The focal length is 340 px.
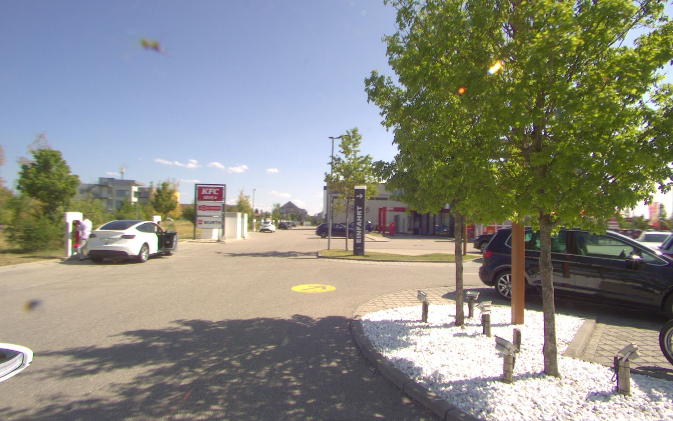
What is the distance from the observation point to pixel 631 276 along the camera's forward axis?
5912mm

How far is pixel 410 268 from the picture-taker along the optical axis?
483 inches

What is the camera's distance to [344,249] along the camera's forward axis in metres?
19.3

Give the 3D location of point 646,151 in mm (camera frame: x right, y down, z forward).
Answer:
(2300, -466, 2560)

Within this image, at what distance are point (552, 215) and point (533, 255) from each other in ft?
14.2

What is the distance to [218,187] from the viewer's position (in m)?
27.5

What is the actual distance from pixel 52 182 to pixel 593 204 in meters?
25.4

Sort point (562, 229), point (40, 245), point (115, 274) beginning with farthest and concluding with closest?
point (40, 245)
point (115, 274)
point (562, 229)

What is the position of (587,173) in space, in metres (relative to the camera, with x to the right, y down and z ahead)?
(2.10, -0.35, 2.89)

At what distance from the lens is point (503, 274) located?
7.27 m

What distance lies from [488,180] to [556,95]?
82 centimetres

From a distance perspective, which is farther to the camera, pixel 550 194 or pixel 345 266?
pixel 345 266

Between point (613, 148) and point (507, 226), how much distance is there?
0.95 meters

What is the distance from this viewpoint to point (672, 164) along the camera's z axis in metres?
2.49

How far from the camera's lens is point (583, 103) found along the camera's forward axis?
2.42m

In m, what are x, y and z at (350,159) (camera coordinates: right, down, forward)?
(0.68, -2.84, 17.77)

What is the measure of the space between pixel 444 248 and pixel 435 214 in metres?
19.8

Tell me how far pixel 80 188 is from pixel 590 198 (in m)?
26.4

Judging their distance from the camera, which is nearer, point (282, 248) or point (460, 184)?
point (460, 184)

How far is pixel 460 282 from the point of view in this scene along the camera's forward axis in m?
9.39

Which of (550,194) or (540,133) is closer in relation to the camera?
(540,133)

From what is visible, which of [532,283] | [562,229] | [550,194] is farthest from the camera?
[532,283]

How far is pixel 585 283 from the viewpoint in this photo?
6310 mm
